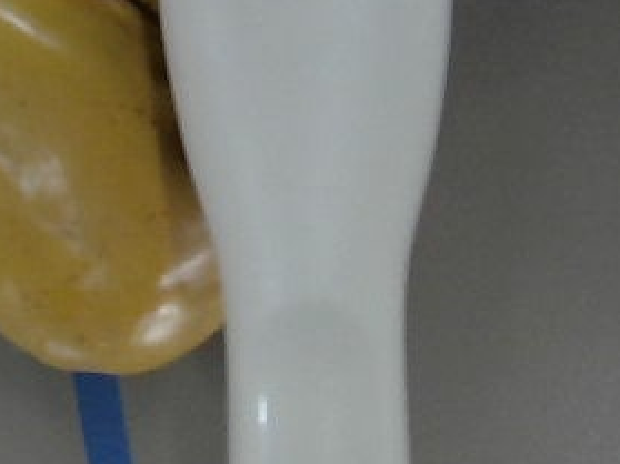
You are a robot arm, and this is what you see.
From the camera, how far is the surface at 5,47?
Answer: about 6.0 in
Pick the farther one: the surface at 301,305 or the surface at 21,327.
Answer: the surface at 21,327
Tell me if the surface at 590,178 is farther away than the surface at 305,425. Answer yes or no.
Answer: yes
What's the distance to the surface at 312,398 from the camera position?
Answer: about 5.0 in
If I'm looking through this camera, how far away is the surface at 507,207?
Answer: about 8.2 in
